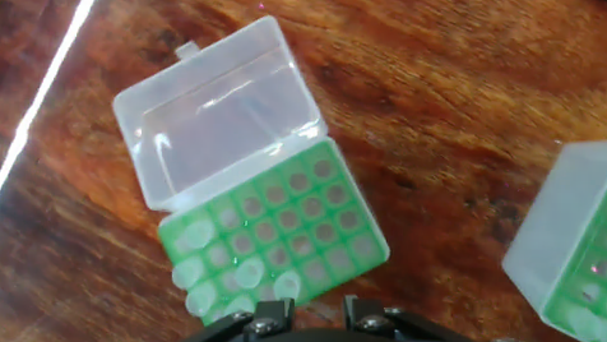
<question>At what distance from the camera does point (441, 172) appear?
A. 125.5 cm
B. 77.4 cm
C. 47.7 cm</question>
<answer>C.</answer>
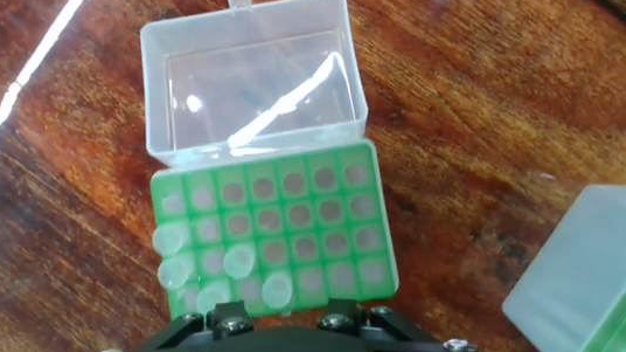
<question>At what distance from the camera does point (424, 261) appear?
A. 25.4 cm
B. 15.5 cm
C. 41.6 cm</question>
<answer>C.</answer>
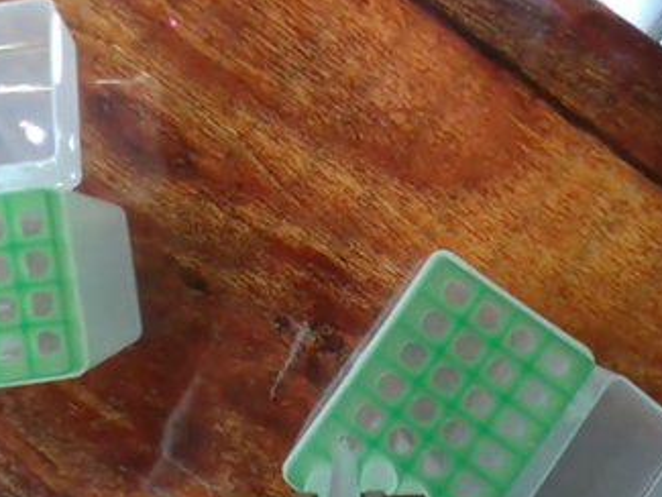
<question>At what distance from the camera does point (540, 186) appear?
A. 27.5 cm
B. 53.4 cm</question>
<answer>B.</answer>
